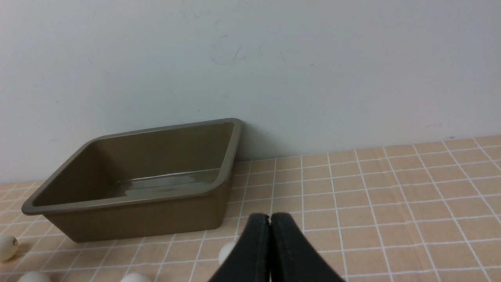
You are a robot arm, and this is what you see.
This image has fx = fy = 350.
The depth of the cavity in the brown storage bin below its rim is 3.5 inches.
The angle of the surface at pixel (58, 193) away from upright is 10 deg.
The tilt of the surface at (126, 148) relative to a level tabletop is 85 deg.
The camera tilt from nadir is 63 deg.
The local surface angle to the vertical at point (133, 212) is 16 deg.
